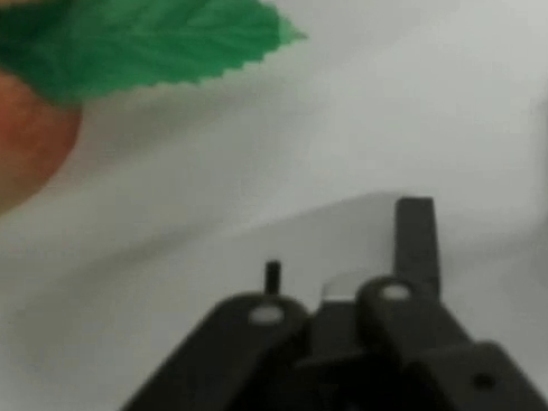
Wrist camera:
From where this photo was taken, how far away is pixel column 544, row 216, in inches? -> About 6.9 in.
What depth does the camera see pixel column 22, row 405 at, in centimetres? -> About 21.8 cm.
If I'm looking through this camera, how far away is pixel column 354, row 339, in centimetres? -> About 12.0 cm.
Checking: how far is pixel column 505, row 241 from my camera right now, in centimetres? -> About 18.0 cm.
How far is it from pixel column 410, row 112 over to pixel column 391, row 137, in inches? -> About 0.3 in.
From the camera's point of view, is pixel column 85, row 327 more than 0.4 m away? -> Nope.
